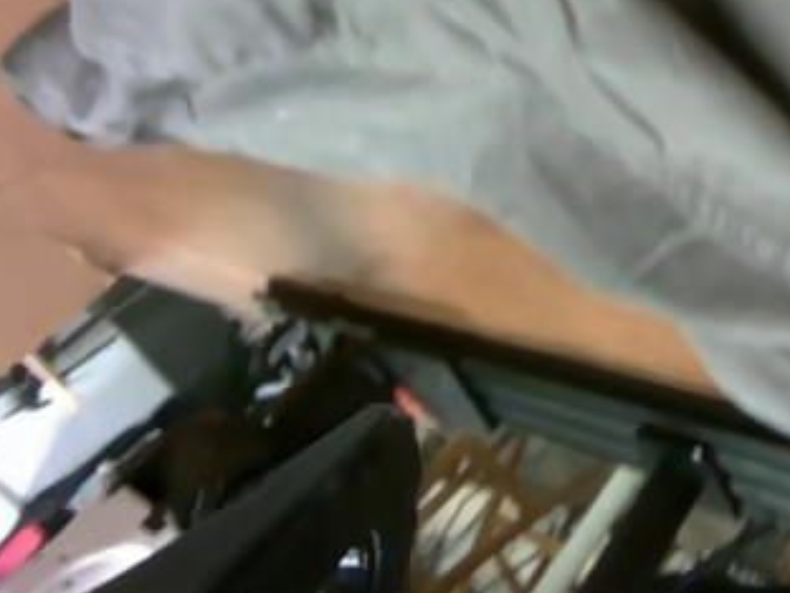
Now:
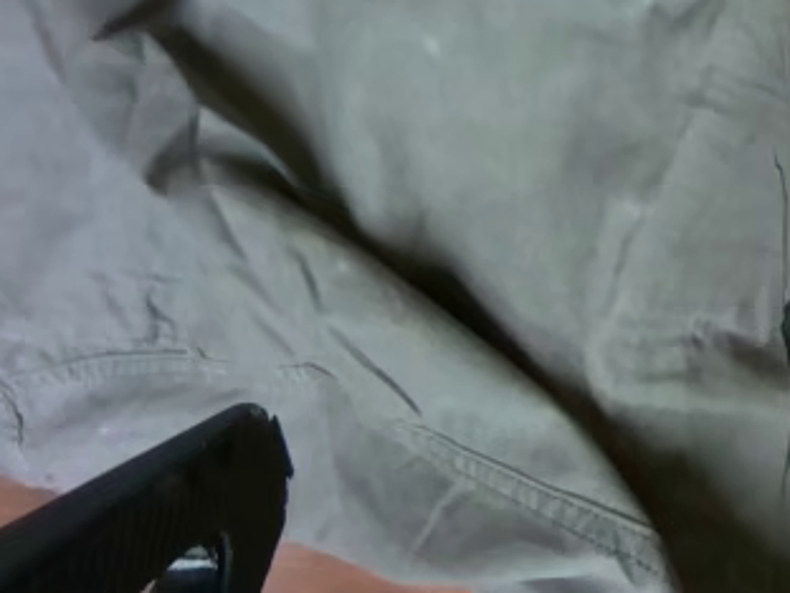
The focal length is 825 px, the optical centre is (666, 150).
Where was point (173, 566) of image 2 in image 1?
on the gripper
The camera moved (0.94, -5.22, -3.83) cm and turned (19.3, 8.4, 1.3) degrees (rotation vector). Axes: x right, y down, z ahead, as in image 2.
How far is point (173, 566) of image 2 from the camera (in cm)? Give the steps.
Same point in image 1: it moves with the camera, so can't triangulate
Estimated depth ≈ 7.6 cm
